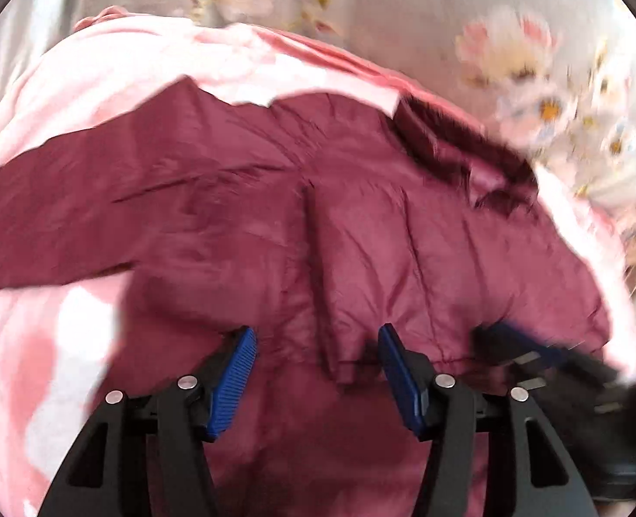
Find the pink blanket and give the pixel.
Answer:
(33, 368)

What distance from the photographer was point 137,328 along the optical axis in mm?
91

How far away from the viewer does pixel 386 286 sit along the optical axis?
141 millimetres

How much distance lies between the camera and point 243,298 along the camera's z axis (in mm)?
118

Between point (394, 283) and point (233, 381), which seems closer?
point (233, 381)

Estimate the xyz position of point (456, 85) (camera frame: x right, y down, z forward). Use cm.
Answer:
(24.1, -30.1, 34.6)

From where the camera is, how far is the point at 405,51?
31.6 centimetres

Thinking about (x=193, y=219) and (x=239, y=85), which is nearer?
(x=193, y=219)

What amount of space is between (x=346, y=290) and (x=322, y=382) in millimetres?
45

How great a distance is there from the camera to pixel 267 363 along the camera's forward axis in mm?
107

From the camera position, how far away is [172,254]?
0.118 m

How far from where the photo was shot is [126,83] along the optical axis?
6.85 inches

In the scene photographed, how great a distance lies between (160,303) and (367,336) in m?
0.095

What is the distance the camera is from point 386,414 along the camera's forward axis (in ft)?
0.312

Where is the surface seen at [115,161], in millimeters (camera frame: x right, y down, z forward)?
(-140, -67, 137)

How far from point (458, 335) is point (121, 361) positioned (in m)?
0.174

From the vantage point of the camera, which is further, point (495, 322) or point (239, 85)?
point (239, 85)

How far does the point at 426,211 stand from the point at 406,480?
7.28 inches
